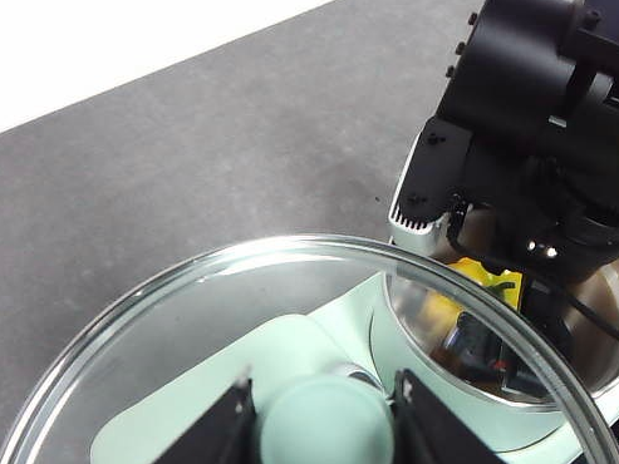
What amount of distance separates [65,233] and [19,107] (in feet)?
0.54

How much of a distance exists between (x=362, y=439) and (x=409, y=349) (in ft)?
0.73

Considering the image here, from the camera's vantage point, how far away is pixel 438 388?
12.47 inches

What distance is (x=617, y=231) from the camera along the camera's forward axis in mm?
259

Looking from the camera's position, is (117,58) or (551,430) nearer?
(551,430)

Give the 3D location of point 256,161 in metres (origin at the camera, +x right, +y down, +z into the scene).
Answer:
(-0.054, -0.073, 0.589)

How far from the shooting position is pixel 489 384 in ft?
1.00

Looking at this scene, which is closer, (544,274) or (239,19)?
(544,274)

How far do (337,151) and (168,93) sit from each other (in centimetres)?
20.1

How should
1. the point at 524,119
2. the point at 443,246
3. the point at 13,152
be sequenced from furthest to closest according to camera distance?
the point at 13,152, the point at 443,246, the point at 524,119

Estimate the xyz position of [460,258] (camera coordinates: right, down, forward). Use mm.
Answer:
(88, 16, 331)

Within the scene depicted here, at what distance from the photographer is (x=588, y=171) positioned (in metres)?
0.25

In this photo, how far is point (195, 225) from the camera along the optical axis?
21.14 inches

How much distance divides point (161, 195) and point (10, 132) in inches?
7.04

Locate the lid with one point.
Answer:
[165,330]

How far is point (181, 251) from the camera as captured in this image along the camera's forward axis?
0.52m

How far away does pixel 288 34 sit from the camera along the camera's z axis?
2.356 ft

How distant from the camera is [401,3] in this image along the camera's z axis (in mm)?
770
